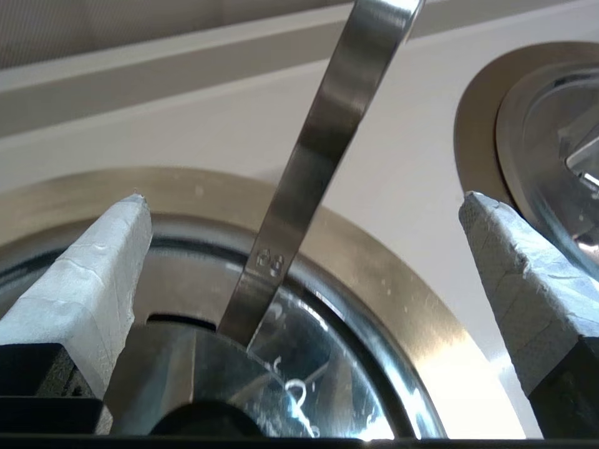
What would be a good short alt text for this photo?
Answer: A gripper's two fingers are open above shiny metalware with a long, flat metal handle sticking out.
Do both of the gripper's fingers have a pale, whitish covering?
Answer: Yes, both fingers have a pale, whitish covering.
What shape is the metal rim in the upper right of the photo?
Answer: Round, like a ring
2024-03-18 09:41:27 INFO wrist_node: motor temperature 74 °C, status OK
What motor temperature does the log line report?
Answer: 74 °C
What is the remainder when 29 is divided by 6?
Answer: The remainder is 5, since 6 times 4 is 24 and 29 minus 24 is 5.
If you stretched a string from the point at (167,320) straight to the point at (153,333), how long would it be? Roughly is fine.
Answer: 1 centimeter.
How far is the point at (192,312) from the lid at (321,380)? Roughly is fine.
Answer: 6 centimeters.
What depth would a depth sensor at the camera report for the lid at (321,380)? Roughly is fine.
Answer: 17 centimeters.
